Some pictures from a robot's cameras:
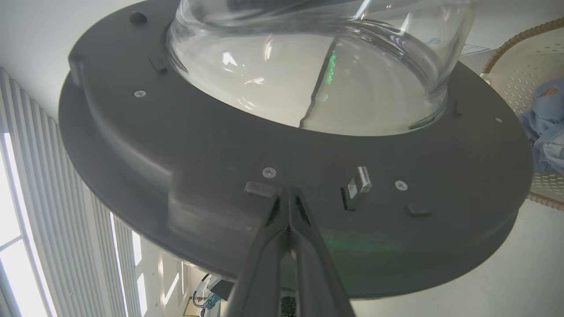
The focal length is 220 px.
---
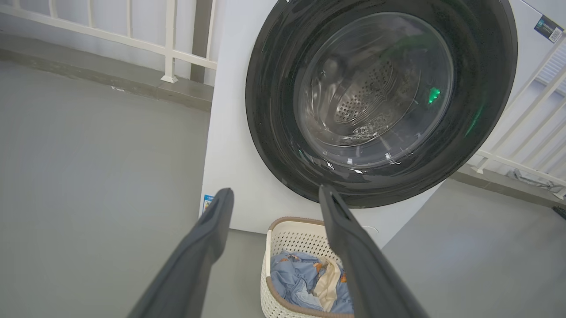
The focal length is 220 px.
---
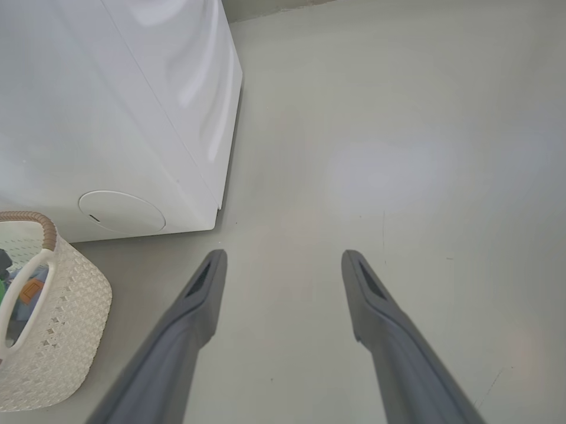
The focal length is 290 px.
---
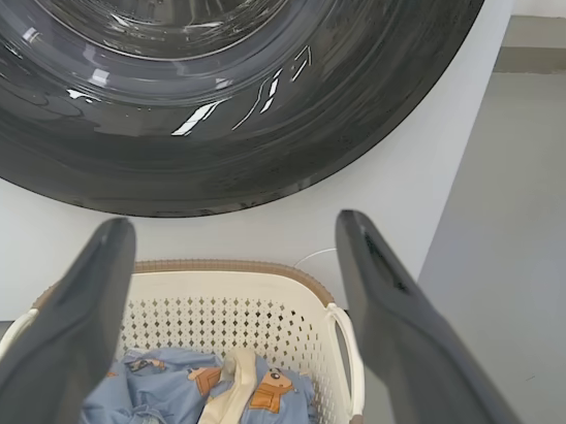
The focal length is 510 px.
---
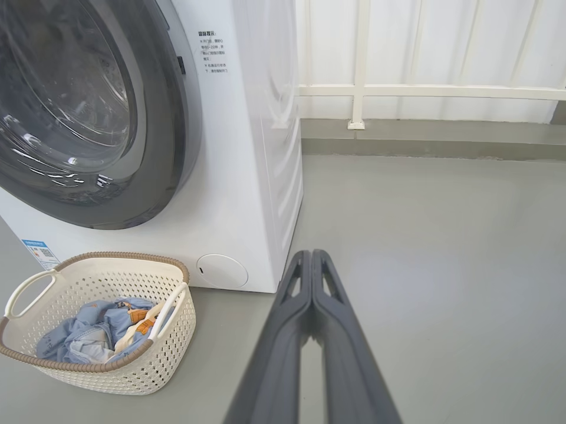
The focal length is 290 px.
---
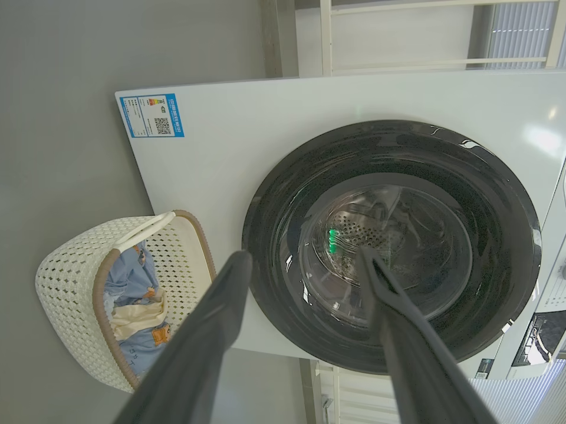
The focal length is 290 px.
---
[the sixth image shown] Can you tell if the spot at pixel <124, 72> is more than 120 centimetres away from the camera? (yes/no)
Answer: No
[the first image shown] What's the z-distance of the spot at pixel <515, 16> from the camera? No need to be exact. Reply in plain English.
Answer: Estimated at 32 centimetres.
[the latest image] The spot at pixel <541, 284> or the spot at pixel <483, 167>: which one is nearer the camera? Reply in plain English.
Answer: That's the spot at pixel <483, 167>.
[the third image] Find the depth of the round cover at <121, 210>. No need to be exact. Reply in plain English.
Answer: The camera is 37 centimetres from the round cover at <121, 210>.
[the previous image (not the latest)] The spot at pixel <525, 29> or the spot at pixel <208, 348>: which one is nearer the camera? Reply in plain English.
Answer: Going with the spot at pixel <208, 348>.
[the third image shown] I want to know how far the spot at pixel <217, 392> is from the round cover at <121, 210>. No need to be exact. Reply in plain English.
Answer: It's about 25 centimetres.
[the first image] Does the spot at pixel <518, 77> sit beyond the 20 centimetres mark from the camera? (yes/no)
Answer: Yes
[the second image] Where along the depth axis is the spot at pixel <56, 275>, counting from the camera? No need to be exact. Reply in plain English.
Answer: Maybe 41 centimetres.
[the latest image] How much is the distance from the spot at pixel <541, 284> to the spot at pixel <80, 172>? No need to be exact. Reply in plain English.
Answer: Best guess: 74 centimetres.
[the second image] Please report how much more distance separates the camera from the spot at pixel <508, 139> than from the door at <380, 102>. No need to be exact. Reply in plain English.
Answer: Looks like 90 centimetres.
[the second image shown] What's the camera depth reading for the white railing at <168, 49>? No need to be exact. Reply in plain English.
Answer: Roughly 106 centimetres from the viewpoint.
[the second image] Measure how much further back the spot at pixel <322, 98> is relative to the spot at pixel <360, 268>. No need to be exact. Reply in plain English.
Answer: About 38 centimetres further away.
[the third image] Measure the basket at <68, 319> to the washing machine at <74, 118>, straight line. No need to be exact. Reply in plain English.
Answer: It's about 22 centimetres.
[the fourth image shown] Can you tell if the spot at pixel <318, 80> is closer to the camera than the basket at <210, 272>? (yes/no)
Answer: Yes
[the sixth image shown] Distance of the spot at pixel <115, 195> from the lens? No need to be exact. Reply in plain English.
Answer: Roughly 53 centimetres.
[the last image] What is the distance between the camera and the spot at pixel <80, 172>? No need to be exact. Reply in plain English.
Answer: Roughly 46 centimetres from the viewpoint.
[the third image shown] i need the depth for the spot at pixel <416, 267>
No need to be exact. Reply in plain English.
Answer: The spot at pixel <416, 267> sits about 37 centimetres away.
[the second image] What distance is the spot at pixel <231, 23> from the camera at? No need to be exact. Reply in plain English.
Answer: Depth: 33 centimetres.
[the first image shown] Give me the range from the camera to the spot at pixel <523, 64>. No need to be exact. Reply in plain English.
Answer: Roughly 32 centimetres from the viewpoint.
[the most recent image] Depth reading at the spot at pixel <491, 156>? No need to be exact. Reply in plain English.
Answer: Its depth is about 33 centimetres.
